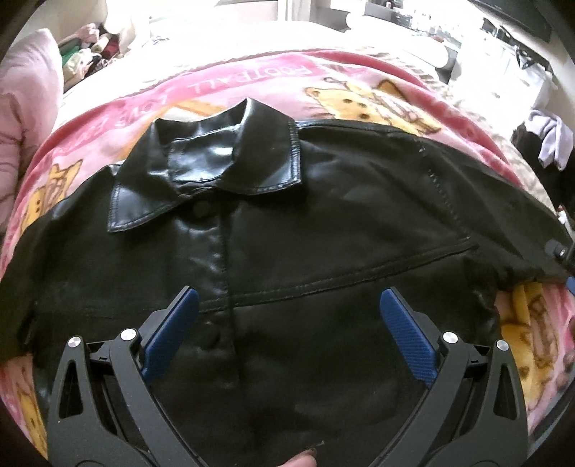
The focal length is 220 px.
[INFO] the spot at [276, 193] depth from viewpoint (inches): 6.8
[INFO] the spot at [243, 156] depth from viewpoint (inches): 7.0
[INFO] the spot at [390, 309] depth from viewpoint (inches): 3.7
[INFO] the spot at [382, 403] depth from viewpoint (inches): 3.7
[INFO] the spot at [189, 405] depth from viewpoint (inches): 3.7
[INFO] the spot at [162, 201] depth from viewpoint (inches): 6.6
